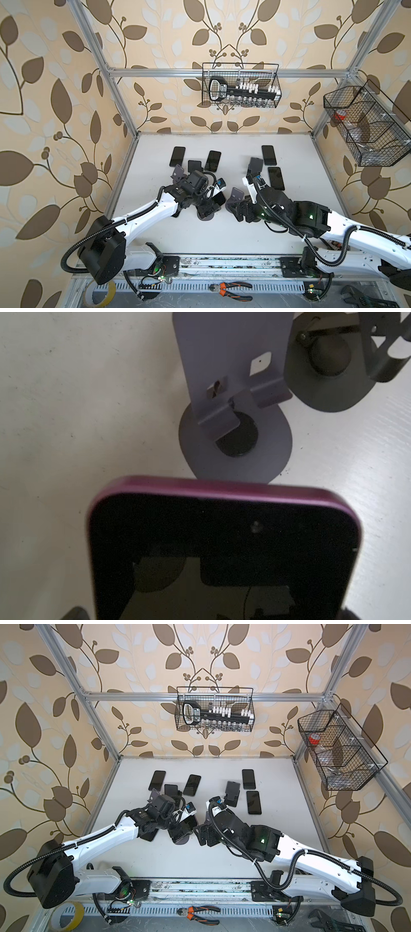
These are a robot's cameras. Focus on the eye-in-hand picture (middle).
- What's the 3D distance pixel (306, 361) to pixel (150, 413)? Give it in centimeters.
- Somewhere around 12.9 cm.
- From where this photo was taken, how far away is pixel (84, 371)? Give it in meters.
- The depth is 0.224 m.
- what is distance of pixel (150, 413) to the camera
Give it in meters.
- I'd estimate 0.218 m.
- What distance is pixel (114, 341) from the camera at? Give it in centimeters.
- The camera is 22.8 cm from pixel (114, 341).
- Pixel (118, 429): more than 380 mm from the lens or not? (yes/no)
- no
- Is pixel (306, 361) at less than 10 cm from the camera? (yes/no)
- no
